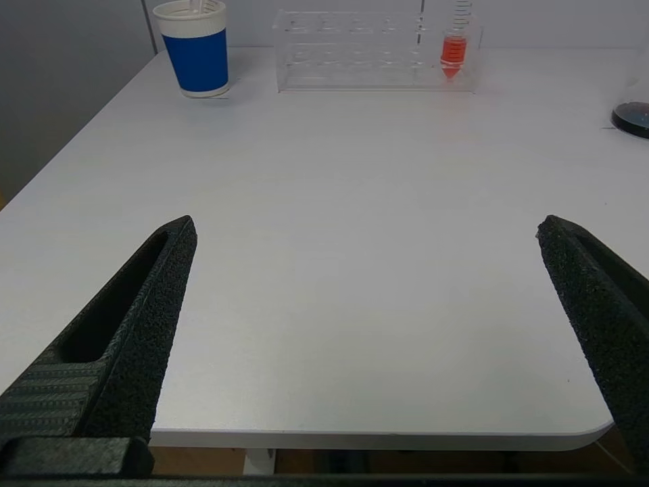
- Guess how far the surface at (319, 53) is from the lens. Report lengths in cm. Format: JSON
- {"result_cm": 51.9}
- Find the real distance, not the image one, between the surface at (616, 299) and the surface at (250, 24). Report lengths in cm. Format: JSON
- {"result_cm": 68.4}
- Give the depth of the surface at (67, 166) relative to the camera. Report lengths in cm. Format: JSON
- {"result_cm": 40.8}
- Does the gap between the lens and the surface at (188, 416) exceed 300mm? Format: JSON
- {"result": false}
